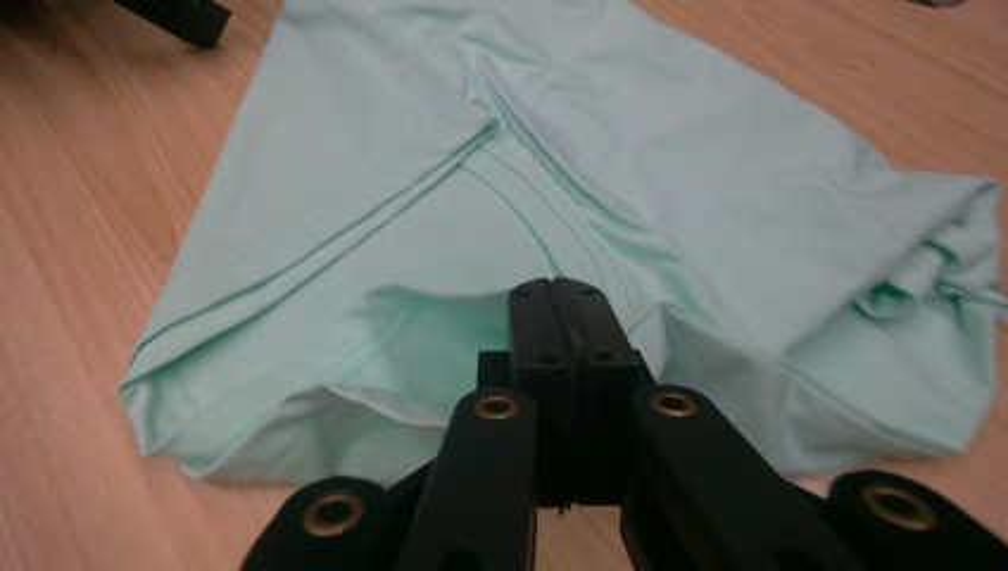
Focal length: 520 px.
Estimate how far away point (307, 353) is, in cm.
16.8
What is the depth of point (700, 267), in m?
0.187
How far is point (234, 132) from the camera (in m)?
0.217
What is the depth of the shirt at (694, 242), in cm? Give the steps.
Real span ≈ 30.8 cm
Edges: (184, 242), (997, 242)
Span in the image = 997 - 184 = 813 px
Depth = focal length × real span / span in the image = 520 × 30.8 / 813 = 19.7 cm
